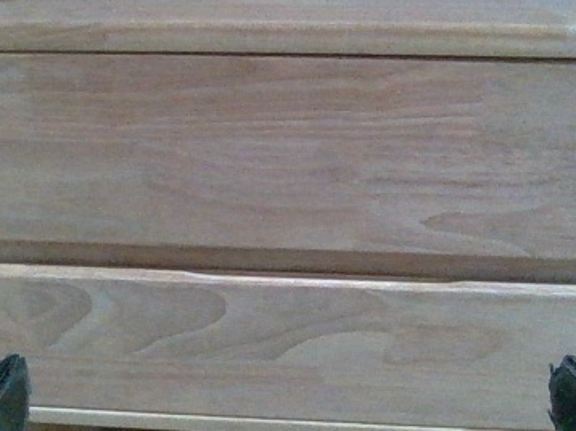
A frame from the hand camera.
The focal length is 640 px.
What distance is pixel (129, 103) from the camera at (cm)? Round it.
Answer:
38
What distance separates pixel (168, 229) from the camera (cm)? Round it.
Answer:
43
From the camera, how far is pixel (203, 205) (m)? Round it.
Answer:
0.41
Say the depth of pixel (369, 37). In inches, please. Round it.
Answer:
14
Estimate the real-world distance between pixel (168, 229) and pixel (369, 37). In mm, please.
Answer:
177
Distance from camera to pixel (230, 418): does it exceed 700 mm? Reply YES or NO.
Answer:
NO
